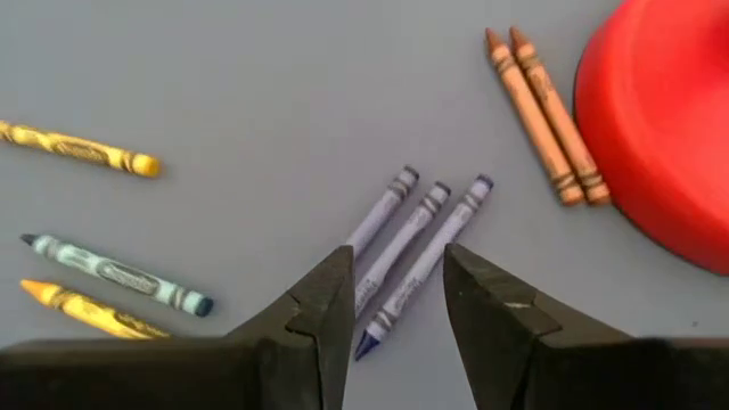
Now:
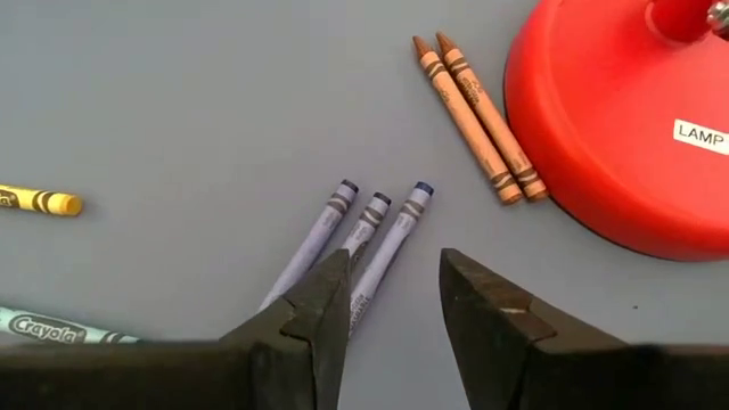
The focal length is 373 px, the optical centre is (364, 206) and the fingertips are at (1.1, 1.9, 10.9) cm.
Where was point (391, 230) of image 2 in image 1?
[448, 220]
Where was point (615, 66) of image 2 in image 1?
[698, 74]
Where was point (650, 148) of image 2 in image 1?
[728, 161]
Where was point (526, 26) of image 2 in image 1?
[605, 26]
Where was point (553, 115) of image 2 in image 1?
[625, 120]
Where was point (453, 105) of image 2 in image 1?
[521, 101]
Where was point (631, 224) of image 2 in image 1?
[699, 238]
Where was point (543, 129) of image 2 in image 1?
[612, 132]
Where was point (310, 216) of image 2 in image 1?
[371, 198]
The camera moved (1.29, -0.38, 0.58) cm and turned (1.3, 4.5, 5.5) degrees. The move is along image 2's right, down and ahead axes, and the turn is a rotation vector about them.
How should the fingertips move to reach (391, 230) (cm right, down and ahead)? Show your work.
In image 1: (448, 220)
Lens distortion: small
Without the rotation = (448, 220) rotated by (-1.3, -4.5, -5.5) degrees = (419, 222)
Disparity in x = 419 - 391 = 28 px
Pixels from centre = 419 - 364 = 55 px
Depth = (focal length * move right - pixels from centre * move ahead) / disparity = (373 * 1.29 - 55 * 0.58) / 28 = (481.17 - 31.9) / 28 = 449.27 / 28 = 16.0 cm
Right of the camera = (x - centre x) * depth / focal length = (391 - 364) * 16.0 / 373 = 1.2 cm
Down from the camera = (y - centre y) * depth / focal length = (230 - 206) * 16.0 / 373 = 1.0 cm
Offset = (right, down, depth) - fingertips = (1.2, 1.0, 16.0) - (1.1, 1.9, 10.9) = (0.1, -0.9, 5.1) cm
Would the fingertips close on that exact spot? no
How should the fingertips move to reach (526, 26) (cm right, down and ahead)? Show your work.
In image 1: (605, 26)
Lens distortion: small
Without the rotation = (605, 26) rotated by (-1.3, -4.5, -5.5) degrees = (547, 24)
Disparity in x = 547 - 526 = 21 px
Pixels from centre = 547 - 364 = 183 px
Depth = (focal length * move right - pixels from centre * move ahead) / disparity = (373 * 1.29 - 183 * 0.58) / 21 = (481.17 - 106.14) / 21 = 375.03 / 21 = 17.9 cm
Right of the camera = (x - centre x) * depth / focal length = (526 - 364) * 17.9 / 373 = 7.8 cm
Down from the camera = (y - centre y) * depth / focal length = (26 - 206) * 17.9 / 373 = -8.6 cm
Offset = (right, down, depth) - fingertips = (7.8, -8.6, 17.9) - (1.1, 1.9, 10.9) = (6.7, -10.5, 7.0) cm
Would the fingertips close on that exact spot? no
